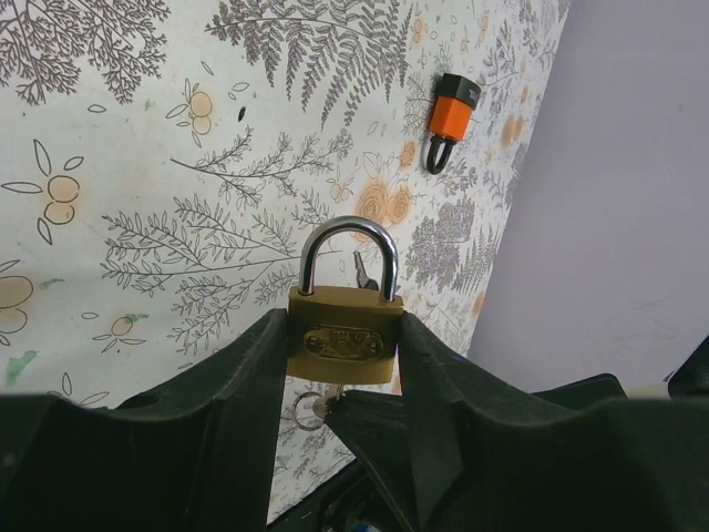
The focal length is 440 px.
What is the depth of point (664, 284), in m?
0.543
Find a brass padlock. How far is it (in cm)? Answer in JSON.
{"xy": [343, 327], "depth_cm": 13.8}
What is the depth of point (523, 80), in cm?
48.8
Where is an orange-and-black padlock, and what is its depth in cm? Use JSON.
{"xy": [456, 93], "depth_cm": 31.4}
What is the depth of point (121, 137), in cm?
15.1
